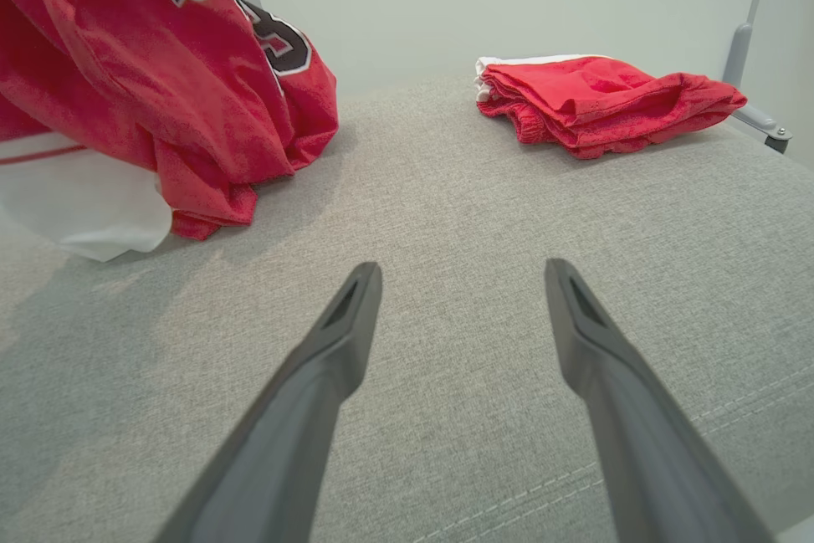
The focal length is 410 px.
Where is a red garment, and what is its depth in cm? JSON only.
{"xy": [580, 100], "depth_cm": 27.4}
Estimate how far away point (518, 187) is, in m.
0.29
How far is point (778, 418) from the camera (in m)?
0.19
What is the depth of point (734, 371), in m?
0.20
